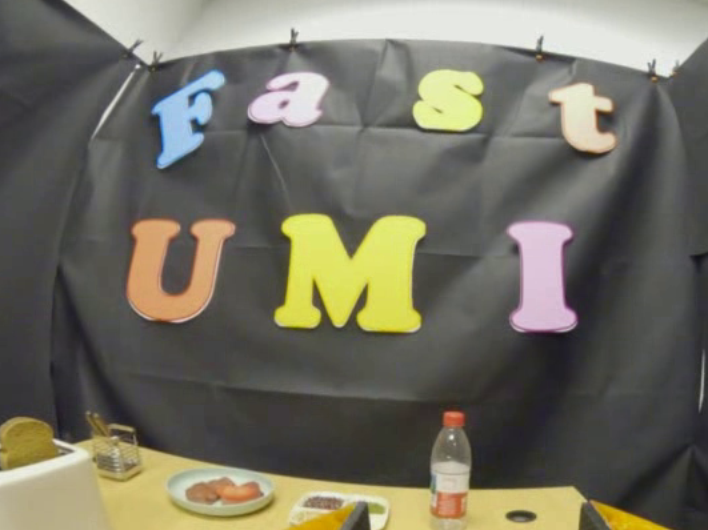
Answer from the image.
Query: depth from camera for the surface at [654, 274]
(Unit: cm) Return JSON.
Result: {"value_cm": 87.0}
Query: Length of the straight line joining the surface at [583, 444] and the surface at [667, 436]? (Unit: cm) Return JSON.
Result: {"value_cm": 21.9}
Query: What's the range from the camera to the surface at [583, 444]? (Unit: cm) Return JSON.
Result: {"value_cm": 82.9}
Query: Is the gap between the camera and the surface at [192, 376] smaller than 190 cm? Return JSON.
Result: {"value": true}
